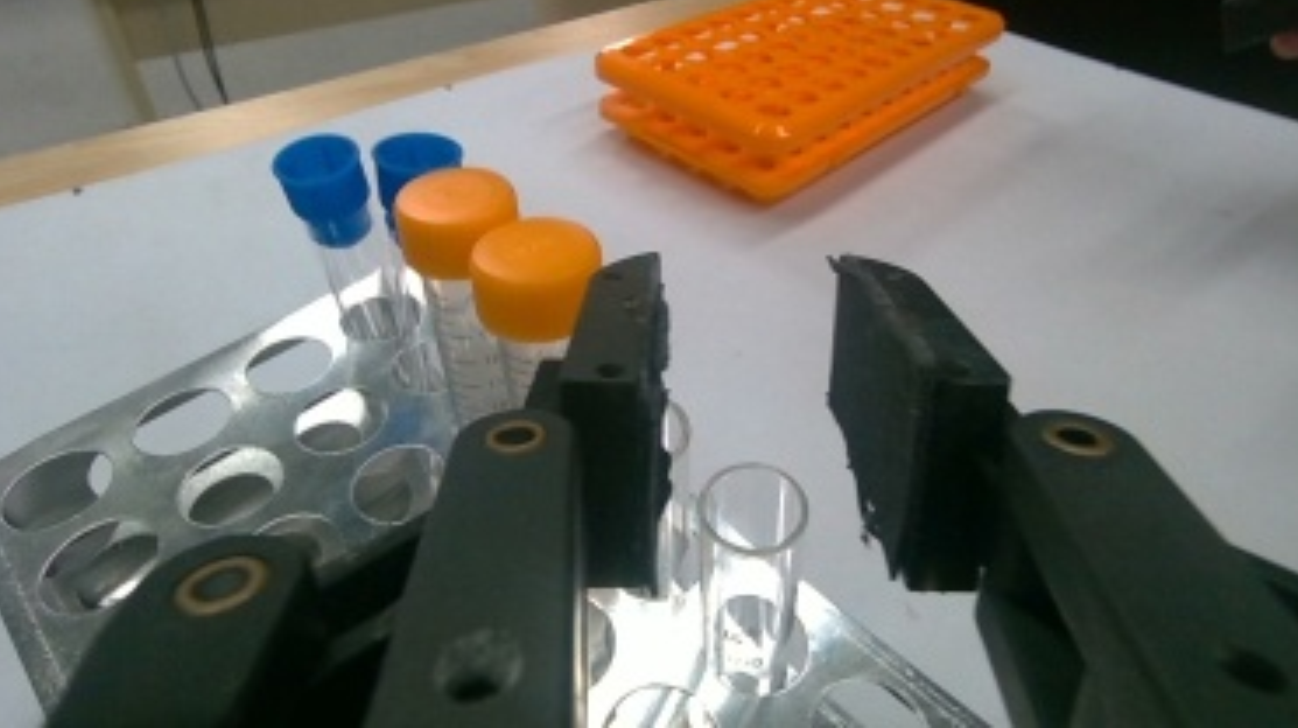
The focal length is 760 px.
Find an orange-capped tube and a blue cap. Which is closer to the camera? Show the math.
Orange-capped tube: at (533, 260), depth ≈ 10.8 cm
Blue cap: at (320, 162), depth ≈ 15.2 cm
Depths: 10.8 < 15.2
Closer: orange-capped tube
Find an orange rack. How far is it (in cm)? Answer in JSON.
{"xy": [767, 89], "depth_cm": 38.3}
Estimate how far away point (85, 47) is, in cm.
223.7
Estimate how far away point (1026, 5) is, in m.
1.15
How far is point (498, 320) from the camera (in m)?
0.11
